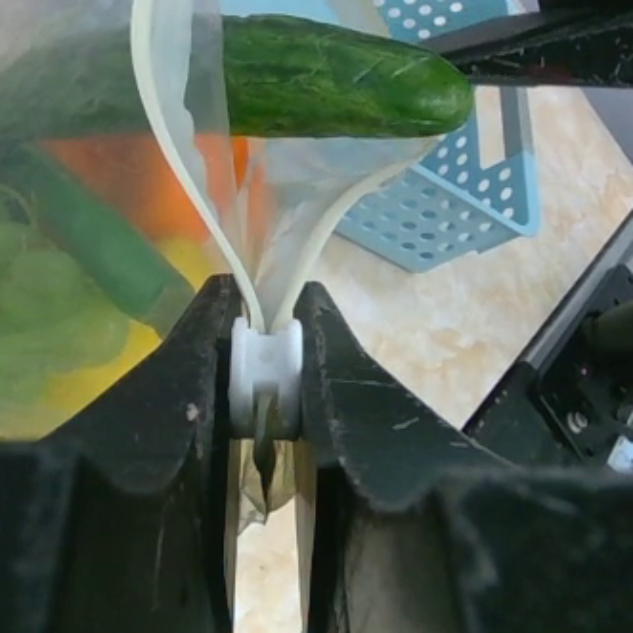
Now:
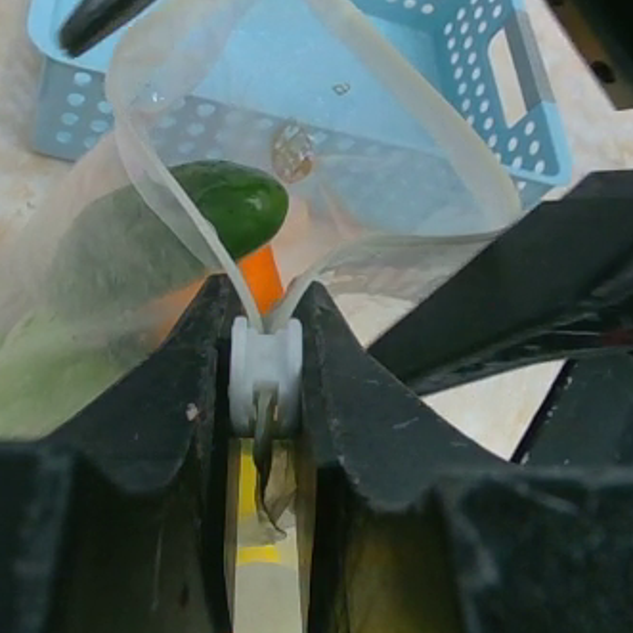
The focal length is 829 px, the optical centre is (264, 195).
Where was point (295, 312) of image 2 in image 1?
moved
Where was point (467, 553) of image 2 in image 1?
on the gripper
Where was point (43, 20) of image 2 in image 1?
out of view
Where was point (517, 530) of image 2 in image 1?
on the gripper
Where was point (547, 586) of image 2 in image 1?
on the gripper
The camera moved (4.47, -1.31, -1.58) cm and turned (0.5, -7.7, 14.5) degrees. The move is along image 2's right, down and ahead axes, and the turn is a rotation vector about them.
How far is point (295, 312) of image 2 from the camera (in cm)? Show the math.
Match in image 1: it moved, so can't triangulate
Depth ≈ 13.2 cm
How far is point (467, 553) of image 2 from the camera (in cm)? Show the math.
Match in image 1: it moves with the camera, so can't triangulate
Depth ≈ 3.4 cm
